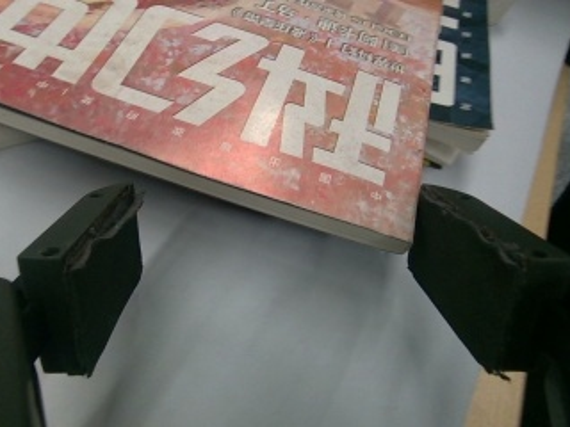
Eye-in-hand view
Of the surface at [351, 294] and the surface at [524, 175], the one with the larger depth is the surface at [524, 175].
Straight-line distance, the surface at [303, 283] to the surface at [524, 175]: 9.9 cm.
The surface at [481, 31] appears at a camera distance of 15.9 cm.
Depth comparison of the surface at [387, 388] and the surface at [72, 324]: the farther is the surface at [387, 388].
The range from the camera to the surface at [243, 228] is 11.9 cm.
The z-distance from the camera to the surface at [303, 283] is 11.4 cm.
